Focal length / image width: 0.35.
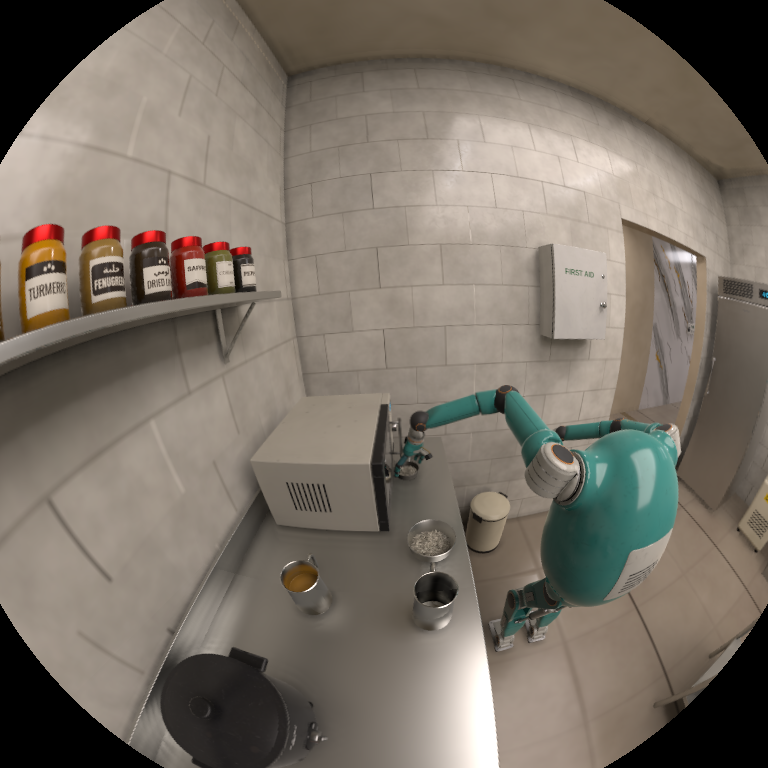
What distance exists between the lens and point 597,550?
1.184ft

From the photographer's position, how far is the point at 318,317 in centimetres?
126.8

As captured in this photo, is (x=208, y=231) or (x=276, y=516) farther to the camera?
(x=276, y=516)

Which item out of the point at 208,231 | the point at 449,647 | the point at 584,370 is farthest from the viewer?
the point at 584,370

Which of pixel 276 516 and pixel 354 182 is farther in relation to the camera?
pixel 354 182

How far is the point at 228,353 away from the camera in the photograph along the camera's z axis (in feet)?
2.301

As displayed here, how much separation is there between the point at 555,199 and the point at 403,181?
81.7 centimetres

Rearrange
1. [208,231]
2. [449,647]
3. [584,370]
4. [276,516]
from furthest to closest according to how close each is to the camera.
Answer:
[584,370]
[276,516]
[208,231]
[449,647]

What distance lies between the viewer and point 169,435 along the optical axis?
1.540ft

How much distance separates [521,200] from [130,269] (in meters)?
1.526

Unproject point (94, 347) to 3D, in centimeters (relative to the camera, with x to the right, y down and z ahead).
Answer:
(-52.2, -6.6, 27.2)

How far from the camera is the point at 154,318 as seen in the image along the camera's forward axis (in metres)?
0.334

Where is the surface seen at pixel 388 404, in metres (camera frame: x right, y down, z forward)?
(0.017, 0.078, 1.010)

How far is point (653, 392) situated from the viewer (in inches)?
103.24

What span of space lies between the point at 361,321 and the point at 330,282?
0.809 feet

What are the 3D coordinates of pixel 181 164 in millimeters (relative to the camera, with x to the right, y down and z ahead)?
(-541, -587, 387)

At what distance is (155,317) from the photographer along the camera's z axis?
1.051 feet

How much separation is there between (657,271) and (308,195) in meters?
4.332

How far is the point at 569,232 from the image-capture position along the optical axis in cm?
102.0

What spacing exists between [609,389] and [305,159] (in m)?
2.226

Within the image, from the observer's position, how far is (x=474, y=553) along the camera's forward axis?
144.0cm

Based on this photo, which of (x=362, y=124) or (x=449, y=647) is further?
(x=362, y=124)

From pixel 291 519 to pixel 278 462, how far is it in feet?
0.777
